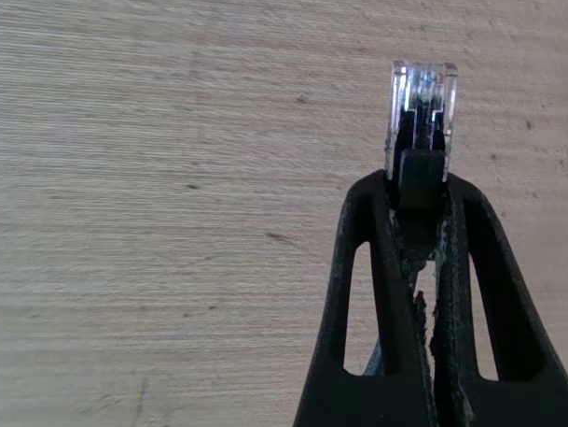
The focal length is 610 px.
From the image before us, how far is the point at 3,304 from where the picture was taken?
181 mm

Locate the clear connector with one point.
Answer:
(422, 108)

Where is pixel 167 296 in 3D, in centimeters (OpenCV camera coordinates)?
(-3.4, 2.5, 18.7)

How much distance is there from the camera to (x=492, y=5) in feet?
0.525

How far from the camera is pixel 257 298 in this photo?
0.626ft

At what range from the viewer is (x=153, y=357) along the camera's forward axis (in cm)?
19.5

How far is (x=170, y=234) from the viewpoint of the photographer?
0.588ft

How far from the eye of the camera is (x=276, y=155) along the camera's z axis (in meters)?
0.173

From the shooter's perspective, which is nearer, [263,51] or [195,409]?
[263,51]

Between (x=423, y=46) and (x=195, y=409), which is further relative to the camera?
(x=195, y=409)

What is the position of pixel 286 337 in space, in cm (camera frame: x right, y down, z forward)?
(0.1, 4.1, 19.8)

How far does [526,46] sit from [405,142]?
0.074 meters

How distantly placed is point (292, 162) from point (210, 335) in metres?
0.063

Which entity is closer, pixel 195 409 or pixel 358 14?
pixel 358 14

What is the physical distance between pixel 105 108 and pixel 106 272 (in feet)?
0.157

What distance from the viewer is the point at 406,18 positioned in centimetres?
15.9

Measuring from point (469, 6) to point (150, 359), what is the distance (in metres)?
0.142

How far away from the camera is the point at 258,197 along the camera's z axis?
0.177 m
